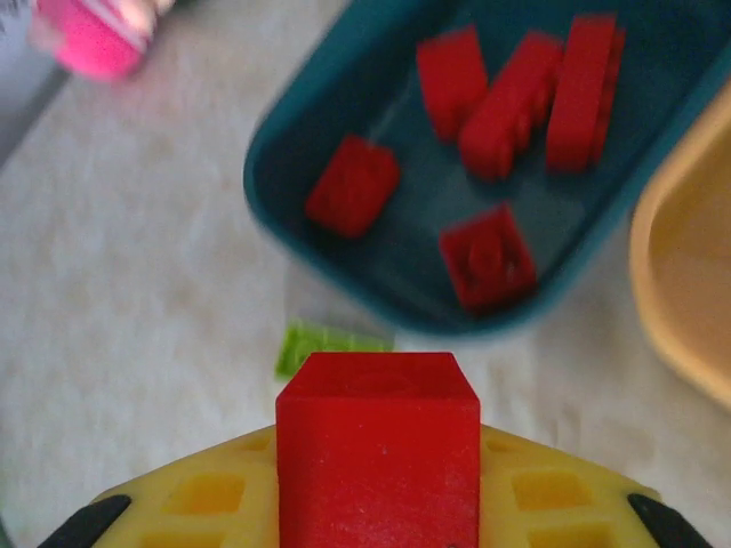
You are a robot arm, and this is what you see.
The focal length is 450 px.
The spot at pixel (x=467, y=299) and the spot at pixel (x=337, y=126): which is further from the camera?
the spot at pixel (x=337, y=126)

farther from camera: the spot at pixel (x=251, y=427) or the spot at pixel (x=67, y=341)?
the spot at pixel (x=67, y=341)

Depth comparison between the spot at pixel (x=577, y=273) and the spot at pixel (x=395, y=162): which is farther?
the spot at pixel (x=395, y=162)

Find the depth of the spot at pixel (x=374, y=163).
around 24.4 centimeters

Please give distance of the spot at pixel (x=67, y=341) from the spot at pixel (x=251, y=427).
around 17.2 centimeters

